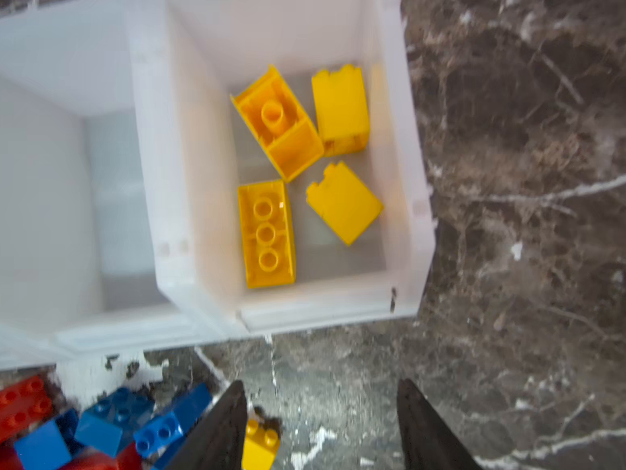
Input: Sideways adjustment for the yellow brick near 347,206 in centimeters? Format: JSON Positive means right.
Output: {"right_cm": 1.6}
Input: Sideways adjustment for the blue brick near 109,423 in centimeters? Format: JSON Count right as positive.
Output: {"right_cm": -14.2}
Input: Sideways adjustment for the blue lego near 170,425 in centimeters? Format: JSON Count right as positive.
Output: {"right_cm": -9.4}
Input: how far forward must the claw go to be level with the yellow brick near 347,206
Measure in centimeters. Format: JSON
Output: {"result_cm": 9.5}
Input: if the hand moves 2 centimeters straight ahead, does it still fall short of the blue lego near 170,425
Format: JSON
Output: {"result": true}
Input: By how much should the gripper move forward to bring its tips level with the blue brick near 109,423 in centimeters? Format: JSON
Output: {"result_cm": 4.8}
